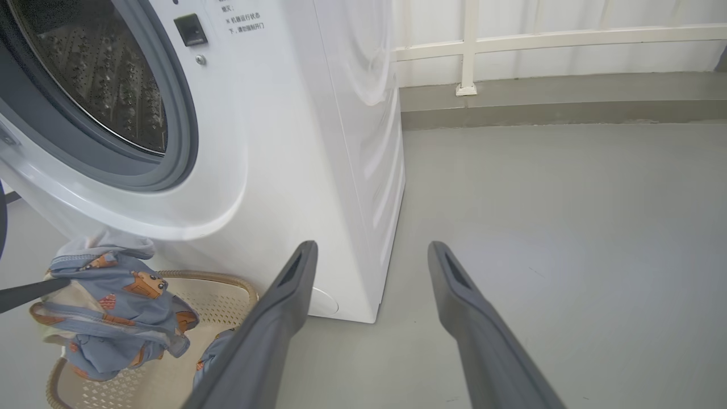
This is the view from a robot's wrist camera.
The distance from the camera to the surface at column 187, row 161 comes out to 32.0 cm.
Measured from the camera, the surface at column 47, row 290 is 28.5 cm away.
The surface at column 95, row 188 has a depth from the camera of 39.9 cm.
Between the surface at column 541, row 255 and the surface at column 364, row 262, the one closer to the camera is the surface at column 364, row 262.
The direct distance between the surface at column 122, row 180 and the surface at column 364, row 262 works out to 34.6 cm.
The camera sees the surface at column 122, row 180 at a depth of 37.4 cm.
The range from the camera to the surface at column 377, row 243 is 44.7 cm.
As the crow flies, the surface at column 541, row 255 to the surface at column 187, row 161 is 58.6 cm.
